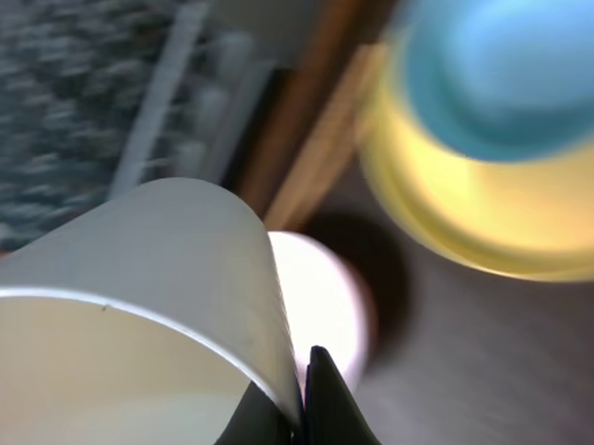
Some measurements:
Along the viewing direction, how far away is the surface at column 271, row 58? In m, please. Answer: Along the camera's viewing axis, the surface at column 271, row 58 is 0.314 metres out.
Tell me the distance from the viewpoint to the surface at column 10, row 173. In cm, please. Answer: The range from the camera to the surface at column 10, row 173 is 50.0 centimetres.
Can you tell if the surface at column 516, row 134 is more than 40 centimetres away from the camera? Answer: No.
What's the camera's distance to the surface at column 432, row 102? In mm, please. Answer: The distance from the camera to the surface at column 432, row 102 is 251 millimetres.
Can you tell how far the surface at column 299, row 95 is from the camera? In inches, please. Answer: The depth of the surface at column 299, row 95 is 13.1 inches.
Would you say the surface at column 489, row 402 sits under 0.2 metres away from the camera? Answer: No.
